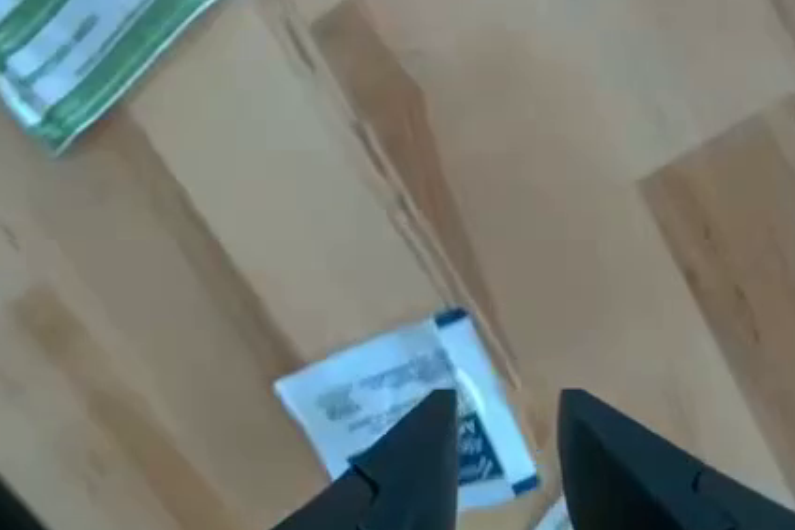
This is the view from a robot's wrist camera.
<question>If you cut out the green-striped strip at (x=102, y=81) and the white blue-printed packet at (x=347, y=397) and pasted them in a row reversing their left-to-right order, which would be leftmost, the green-striped strip at (x=102, y=81) or the white blue-printed packet at (x=347, y=397)?</question>
<answer>the white blue-printed packet</answer>
<question>Is it untrue that the greenish strip at (x=36, y=15) is not right of the white blue-printed packet at (x=347, y=397)?</question>
<answer>no</answer>
